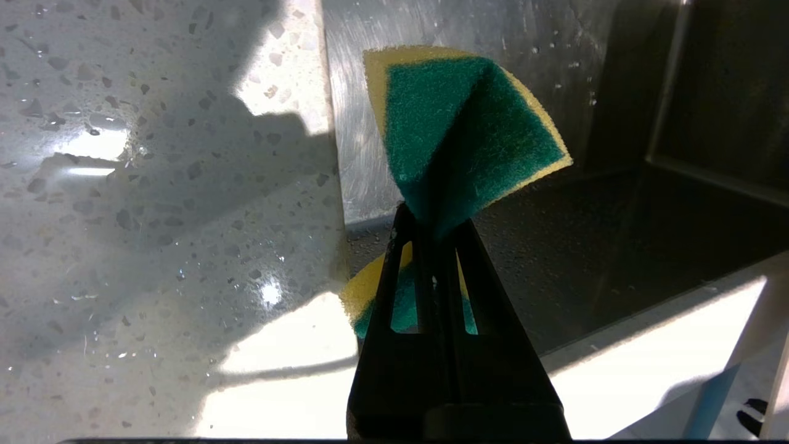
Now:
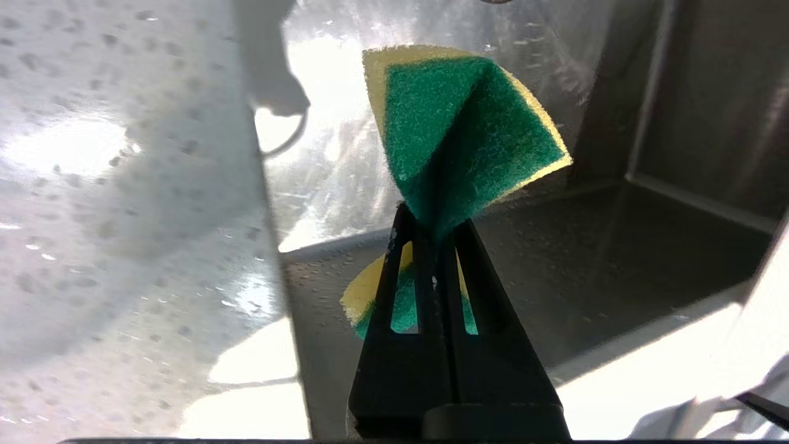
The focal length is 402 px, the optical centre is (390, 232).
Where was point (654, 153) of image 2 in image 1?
[674, 133]
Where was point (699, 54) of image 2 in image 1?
[723, 31]
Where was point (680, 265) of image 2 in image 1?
[706, 241]
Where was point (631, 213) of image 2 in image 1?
[653, 193]
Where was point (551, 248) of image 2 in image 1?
[575, 227]
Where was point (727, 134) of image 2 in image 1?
[751, 112]
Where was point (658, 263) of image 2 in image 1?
[684, 239]
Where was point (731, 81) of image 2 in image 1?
[756, 57]
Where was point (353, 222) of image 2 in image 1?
[380, 203]
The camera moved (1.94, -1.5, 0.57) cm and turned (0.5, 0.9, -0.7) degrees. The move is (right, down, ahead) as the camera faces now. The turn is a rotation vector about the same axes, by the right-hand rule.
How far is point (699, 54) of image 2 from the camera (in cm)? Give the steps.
Same point in image 1: (723, 31)
Lens distortion: too large to triangulate
Depth by eye ≈ 41.3 cm
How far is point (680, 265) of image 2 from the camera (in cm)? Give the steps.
Same point in image 1: (706, 241)
Lens distortion: small
With the camera's turn undone = (706, 241) rotated by (-0.5, -0.9, 0.7) degrees = (696, 248)
Shift in y = 248 - 265 = -17 px
Pixels from centre = 248 - 232 = 16 px
Depth = (focal length * move down - pixels from centre * move ahead) / shift = (402 * (-1.5) - 16 * 0.57) / (-17) = (-603 - 9.12) / (-17) = -612.12 / (-17) = 36.0 cm
